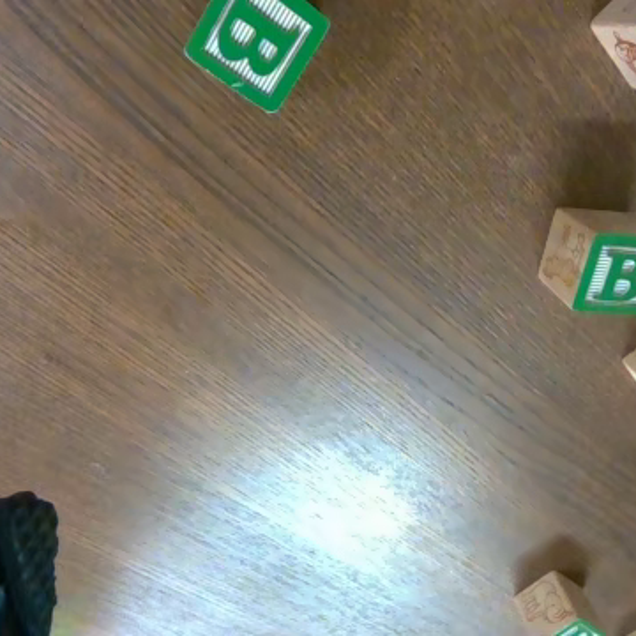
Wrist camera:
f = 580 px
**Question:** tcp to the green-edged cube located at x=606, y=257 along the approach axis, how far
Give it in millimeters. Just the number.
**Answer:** 116

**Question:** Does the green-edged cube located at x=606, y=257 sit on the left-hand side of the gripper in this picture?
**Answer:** No.

